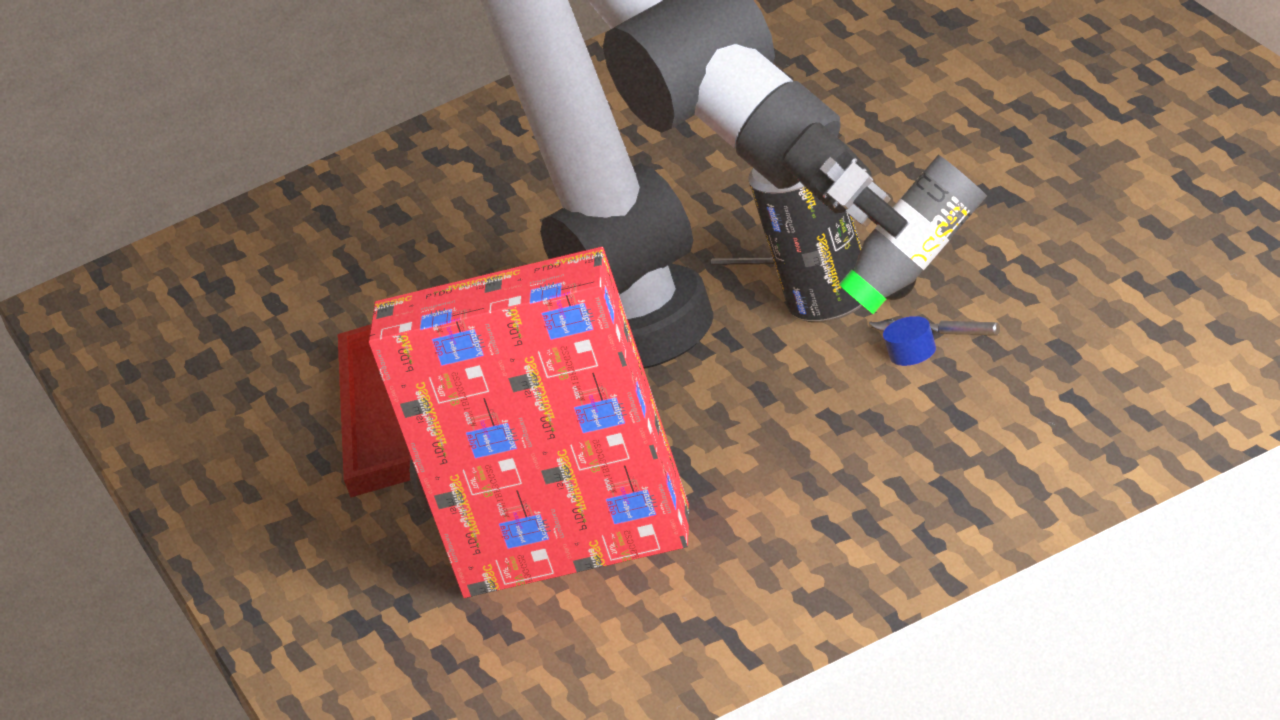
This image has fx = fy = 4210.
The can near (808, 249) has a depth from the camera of 3.11 m.
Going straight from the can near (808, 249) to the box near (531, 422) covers 0.32 m.
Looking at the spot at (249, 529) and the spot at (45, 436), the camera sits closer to the spot at (249, 529).
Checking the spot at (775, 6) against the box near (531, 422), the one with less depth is the box near (531, 422).
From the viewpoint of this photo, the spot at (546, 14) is 3.06 m away.
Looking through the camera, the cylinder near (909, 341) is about 3.05 m away.
